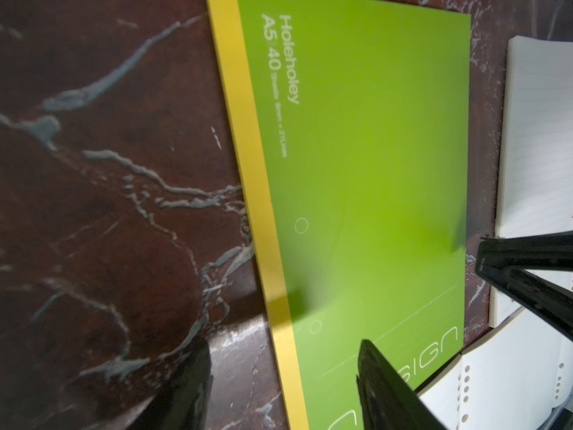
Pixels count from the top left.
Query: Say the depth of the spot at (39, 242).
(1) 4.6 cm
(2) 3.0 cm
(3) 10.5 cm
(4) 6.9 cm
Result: (4) 6.9 cm
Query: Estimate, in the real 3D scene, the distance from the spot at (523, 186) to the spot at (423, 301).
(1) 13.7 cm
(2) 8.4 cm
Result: (1) 13.7 cm
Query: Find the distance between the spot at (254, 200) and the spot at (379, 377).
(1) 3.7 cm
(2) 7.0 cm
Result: (2) 7.0 cm
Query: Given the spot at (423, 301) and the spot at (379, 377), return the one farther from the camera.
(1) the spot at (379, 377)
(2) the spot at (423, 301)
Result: (2) the spot at (423, 301)
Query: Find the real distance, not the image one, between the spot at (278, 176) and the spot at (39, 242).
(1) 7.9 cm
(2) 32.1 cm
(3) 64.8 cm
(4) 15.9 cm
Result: (1) 7.9 cm
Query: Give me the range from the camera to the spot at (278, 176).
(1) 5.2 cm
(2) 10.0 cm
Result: (2) 10.0 cm
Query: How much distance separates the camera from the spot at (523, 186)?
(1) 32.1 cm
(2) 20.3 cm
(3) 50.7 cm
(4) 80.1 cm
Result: (2) 20.3 cm
